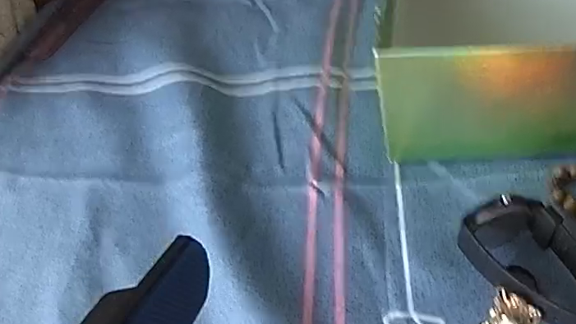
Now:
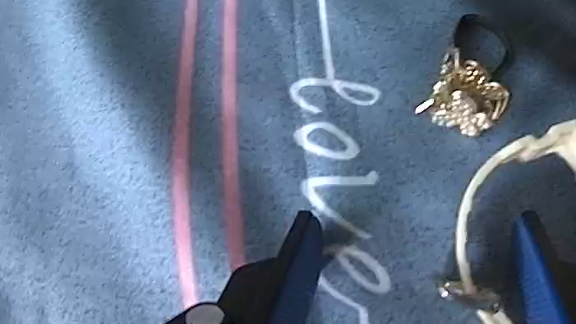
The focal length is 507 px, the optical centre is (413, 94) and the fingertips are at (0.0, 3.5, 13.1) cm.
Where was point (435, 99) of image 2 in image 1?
[489, 320]
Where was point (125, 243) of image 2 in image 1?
out of view
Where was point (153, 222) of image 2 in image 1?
out of view
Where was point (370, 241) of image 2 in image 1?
out of view
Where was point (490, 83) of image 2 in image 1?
[528, 307]
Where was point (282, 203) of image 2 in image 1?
out of view
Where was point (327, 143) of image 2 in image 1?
out of view
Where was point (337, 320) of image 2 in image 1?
out of view
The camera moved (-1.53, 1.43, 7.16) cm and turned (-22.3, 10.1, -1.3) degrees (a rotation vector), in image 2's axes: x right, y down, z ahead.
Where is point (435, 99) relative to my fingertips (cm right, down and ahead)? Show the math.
In image 1: (489, 320)
Lens distortion: too large to triangulate
Depth by eye ≈ 14.1 cm
Right of the camera = (x − centre x) × depth / focal length = (435 − 413) × 14.1 / 507 = 0.6 cm
Down from the camera = (y − centre y) × depth / focal length = (99 − 94) × 14.1 / 507 = 0.1 cm
From the fingertips = (right, down, depth) − fingertips = (0.6, 0.1, 14.1) − (0.0, 3.5, 13.1) = (0.6, -3.4, 1.0) cm
Would closing now pinch that exact spot? no
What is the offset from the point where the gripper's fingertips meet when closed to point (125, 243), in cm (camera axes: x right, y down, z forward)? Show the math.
In image 1: out of view, so can't triangulate
Depth by eye ≈ 11.9 cm
Right of the camera ≈ -7.9 cm
Down from the camera ≈ 4.1 cm
From the fingertips = (right, down, depth) − fingertips = (-7.9, 4.1, 11.9) − (0.0, 3.5, 13.1) = (-7.9, 0.6, -1.2) cm
Would closing now pinch that exact spot? no
